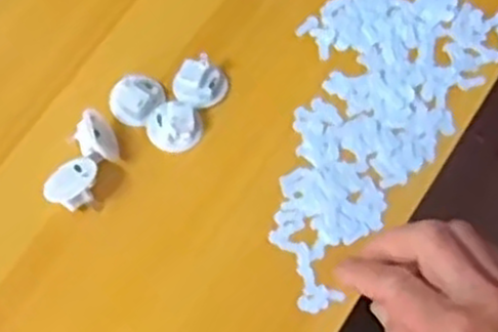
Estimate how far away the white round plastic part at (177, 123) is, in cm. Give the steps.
Edges: (144, 126), (203, 126)
Physical size ≈ 3.5 cm
Size in pixels = 203 − 144 = 59 px
Focal length ≈ 800 px
Depth = focal length × physical size / size in pixels = 800 × 3.5 / 59 = 47.5 cm
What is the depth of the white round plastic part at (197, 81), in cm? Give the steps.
Edges: (171, 84), (229, 84)
Physical size ≈ 3.5 cm
Size in pixels = 229 − 171 = 58 px
Depth = focal length × physical size / size in pixels = 800 × 3.5 / 58 = 48.3 cm
